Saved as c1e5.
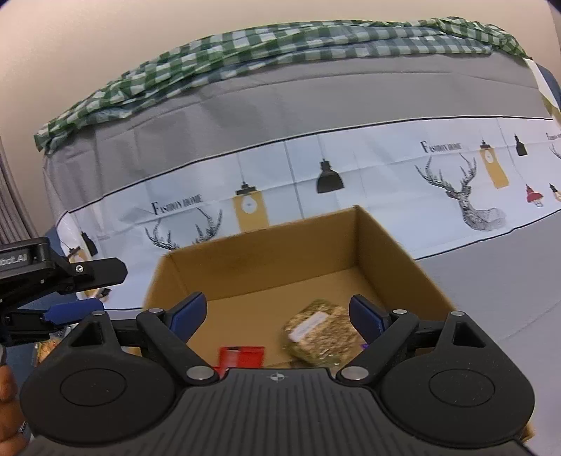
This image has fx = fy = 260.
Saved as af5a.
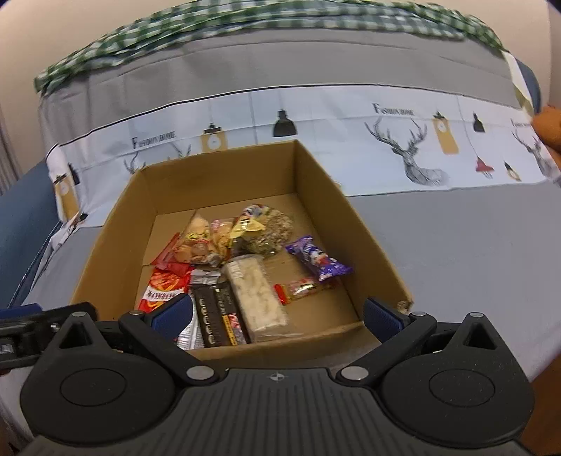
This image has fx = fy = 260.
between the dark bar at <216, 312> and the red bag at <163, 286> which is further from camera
red bag
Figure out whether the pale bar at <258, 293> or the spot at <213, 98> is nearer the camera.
pale bar at <258, 293>
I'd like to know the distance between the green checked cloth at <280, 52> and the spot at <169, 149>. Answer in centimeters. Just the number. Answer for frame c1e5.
31.4
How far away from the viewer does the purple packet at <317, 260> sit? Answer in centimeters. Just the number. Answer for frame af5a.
28.5
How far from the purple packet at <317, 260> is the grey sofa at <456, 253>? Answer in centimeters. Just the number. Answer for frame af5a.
26.1
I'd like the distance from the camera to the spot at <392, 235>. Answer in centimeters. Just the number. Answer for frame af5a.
40.2
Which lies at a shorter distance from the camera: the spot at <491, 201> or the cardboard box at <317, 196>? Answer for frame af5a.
cardboard box at <317, 196>
